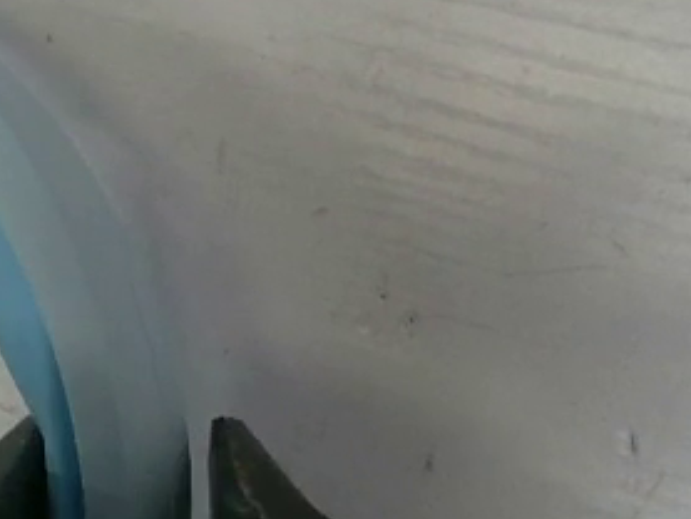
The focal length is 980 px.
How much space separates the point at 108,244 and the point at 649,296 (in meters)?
0.080

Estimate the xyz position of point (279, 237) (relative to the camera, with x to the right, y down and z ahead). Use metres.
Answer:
(-0.011, -0.004, 0.163)

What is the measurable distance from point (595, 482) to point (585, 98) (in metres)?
0.058

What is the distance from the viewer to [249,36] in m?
0.162

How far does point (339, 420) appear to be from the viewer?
0.162 meters

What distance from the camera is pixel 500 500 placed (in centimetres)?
15.8

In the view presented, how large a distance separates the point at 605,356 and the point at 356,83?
5.7 centimetres

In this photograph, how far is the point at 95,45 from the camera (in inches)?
6.59

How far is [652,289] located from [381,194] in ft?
0.139

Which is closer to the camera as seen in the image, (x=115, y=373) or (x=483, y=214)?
(x=115, y=373)

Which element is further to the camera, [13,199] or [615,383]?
[615,383]

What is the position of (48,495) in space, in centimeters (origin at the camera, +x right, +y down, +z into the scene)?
(-3.8, 3.0, 11.9)

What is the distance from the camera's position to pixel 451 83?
0.157 metres

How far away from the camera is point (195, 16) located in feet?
0.537

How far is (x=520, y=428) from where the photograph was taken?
157mm

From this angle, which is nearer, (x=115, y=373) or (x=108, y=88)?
(x=115, y=373)

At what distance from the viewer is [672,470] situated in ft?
0.502
